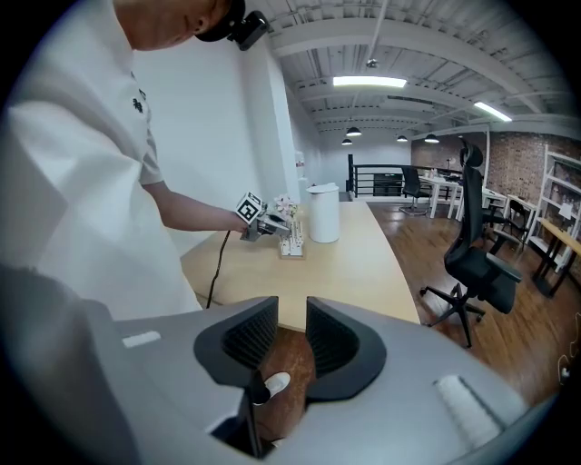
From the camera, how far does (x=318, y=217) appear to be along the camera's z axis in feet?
1.781

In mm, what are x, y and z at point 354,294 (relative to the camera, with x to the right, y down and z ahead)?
(169, 172, 333)

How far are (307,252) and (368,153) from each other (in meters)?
5.474

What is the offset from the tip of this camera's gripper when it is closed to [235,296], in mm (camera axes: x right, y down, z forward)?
(-163, 144, 268)

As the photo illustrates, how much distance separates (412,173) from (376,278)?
2.882 m

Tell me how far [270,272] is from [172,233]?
55.0cm

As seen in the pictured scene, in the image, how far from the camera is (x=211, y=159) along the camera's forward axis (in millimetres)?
777

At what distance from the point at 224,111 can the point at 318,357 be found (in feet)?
4.538

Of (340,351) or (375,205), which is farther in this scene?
(375,205)

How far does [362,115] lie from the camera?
3.556 meters

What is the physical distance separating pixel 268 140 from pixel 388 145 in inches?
204.49

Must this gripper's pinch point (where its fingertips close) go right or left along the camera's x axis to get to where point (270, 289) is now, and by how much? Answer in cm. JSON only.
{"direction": "left", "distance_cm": 5.6}

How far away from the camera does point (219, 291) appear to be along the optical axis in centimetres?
39.7

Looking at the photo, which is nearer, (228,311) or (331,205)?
(228,311)

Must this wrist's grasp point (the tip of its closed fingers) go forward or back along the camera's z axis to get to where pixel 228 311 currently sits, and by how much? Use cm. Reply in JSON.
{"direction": "back", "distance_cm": 3.1}

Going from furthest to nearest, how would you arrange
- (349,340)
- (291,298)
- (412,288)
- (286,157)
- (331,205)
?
1. (286,157)
2. (412,288)
3. (331,205)
4. (291,298)
5. (349,340)

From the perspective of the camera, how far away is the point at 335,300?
330 millimetres

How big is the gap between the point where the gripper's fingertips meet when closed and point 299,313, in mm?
254

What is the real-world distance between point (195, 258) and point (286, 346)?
80.2cm

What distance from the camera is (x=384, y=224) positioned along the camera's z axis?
7.041 ft

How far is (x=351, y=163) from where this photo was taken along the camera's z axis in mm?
3738

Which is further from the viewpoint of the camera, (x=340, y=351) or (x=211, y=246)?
(x=211, y=246)

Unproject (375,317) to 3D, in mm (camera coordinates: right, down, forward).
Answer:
(52, 53, 69)

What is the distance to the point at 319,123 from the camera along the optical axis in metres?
4.175

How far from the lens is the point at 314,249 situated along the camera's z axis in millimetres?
548

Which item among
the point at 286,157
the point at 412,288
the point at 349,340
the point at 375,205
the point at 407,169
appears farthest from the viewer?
the point at 375,205

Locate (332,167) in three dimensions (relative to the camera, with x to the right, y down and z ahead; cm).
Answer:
(152.0, -238.1, 476.5)
